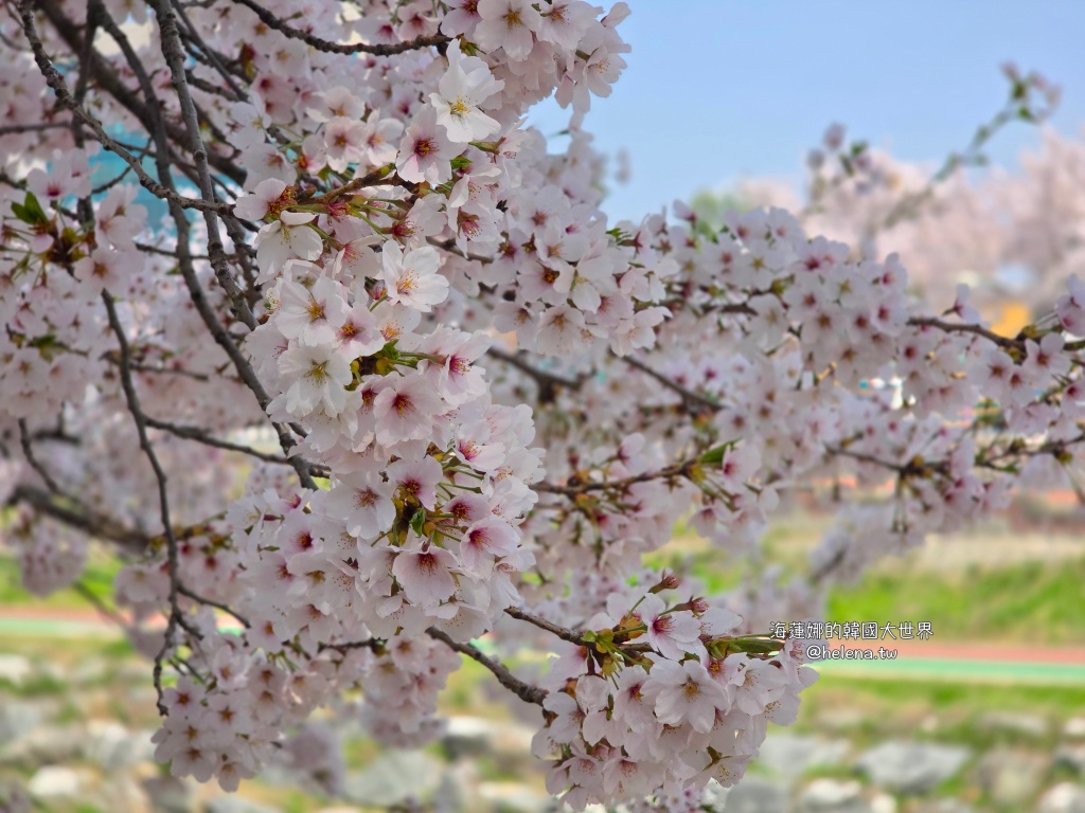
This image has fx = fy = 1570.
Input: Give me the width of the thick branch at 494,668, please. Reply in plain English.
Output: From the image, the width of the thick branch at 494,668 is estimated at 0.6 centimetres.
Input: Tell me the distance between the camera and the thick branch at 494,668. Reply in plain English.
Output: From where the picture was taken, the thick branch at 494,668 is about 80.3 centimetres away.
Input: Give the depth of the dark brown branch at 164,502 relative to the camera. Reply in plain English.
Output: Looking through the camera, the dark brown branch at 164,502 is about 94.1 centimetres away.
